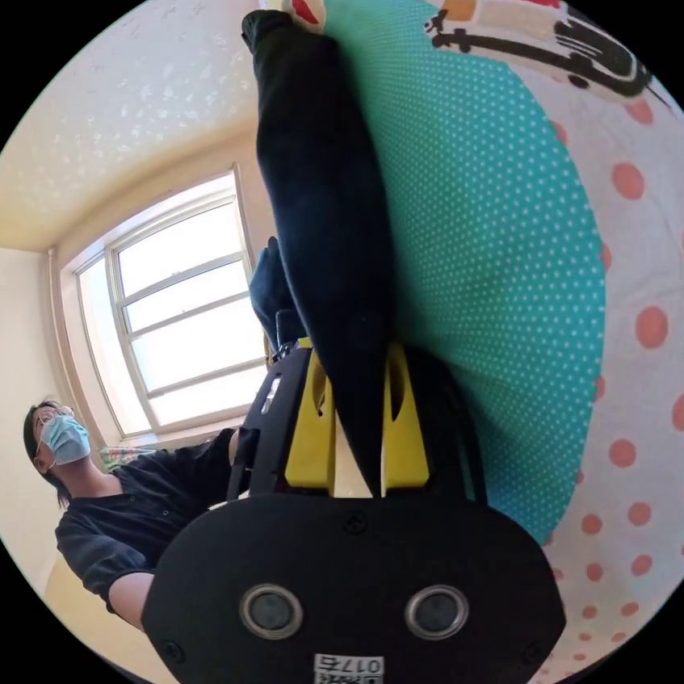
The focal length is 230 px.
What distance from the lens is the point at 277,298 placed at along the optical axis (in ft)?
1.780

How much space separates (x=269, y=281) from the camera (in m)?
0.578

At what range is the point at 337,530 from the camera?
41 mm

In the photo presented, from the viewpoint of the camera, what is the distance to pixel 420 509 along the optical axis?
0.142 feet
